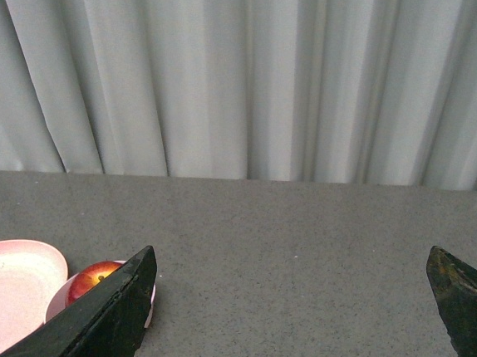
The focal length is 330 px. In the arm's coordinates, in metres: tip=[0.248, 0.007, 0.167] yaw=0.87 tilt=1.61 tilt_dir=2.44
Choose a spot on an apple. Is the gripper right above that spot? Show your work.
Apple: at (97, 271)
Spot straight below the gripper: below the image
Offset right in the image ≈ -0.200 m
Offset up in the image ≈ 0.211 m
Image right, in the arm's axes = (cos(yaw), sin(yaw)) = (cos(0.87), sin(0.87)) = (0.645, 0.764)
Image up, in the arm's axes = (-sin(yaw), cos(yaw)) = (-0.764, 0.645)
Move = offset right * image right + offset up * image up = -0.200 * (0.645, 0.764) + 0.211 * (-0.764, 0.645) = (-0.290, -0.017) m
New position = tip + move = (0.248, 0.007) + (-0.290, -0.017) = (-0.042, -0.010) m
Distance to move = sqrt((-0.290)^2 + (-0.017)^2) = 0.290 m
Lined up (within 0.02 m)? 0.290 >= 0.02, so no
